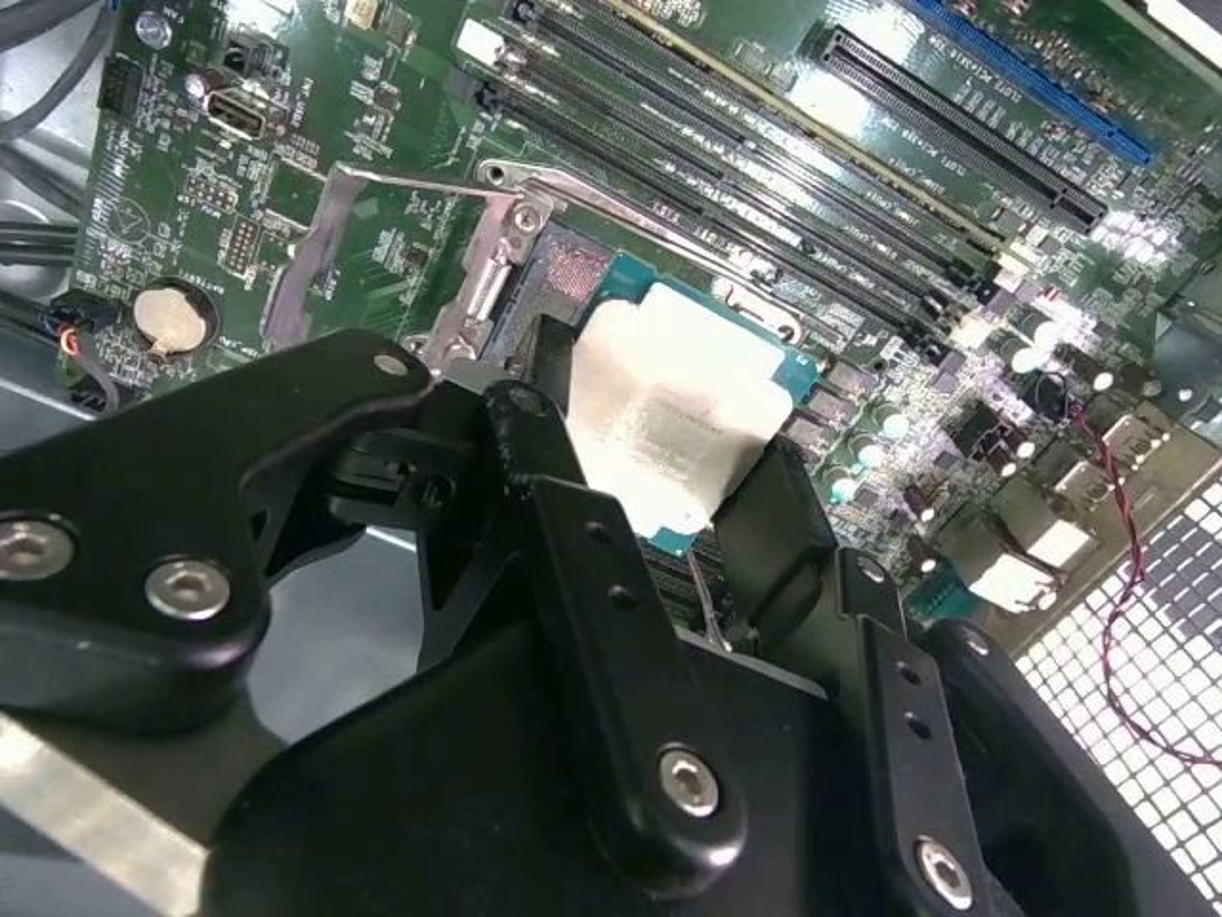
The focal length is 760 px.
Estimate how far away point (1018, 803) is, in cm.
9.5
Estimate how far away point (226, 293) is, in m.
0.22
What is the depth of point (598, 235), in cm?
20.9
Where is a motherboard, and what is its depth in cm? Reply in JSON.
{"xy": [957, 199], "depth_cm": 20.6}
